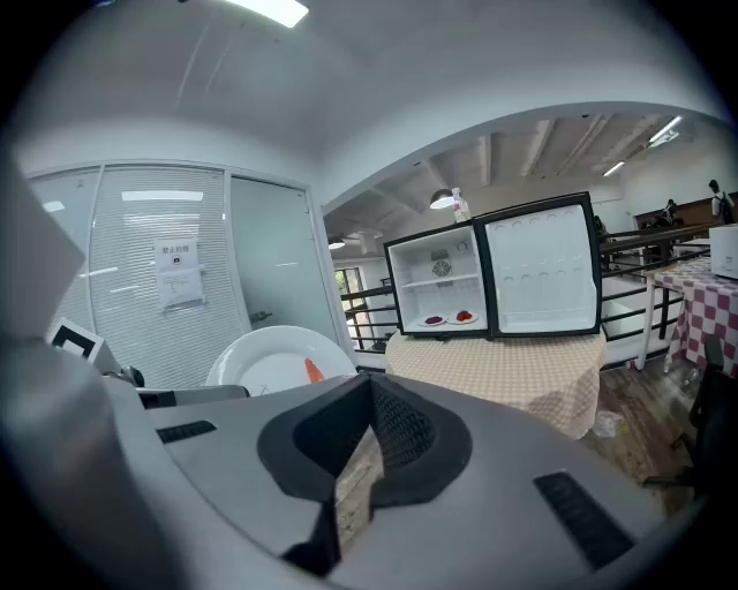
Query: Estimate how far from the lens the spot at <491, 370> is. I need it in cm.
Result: 44.4 centimetres.
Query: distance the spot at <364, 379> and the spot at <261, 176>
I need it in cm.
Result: 209.4 centimetres.
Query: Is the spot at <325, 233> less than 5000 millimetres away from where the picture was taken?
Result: Yes.
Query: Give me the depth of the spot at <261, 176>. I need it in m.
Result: 1.409 metres.
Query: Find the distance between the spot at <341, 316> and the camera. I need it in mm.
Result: 2026 millimetres.
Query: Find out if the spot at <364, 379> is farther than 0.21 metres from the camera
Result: No.
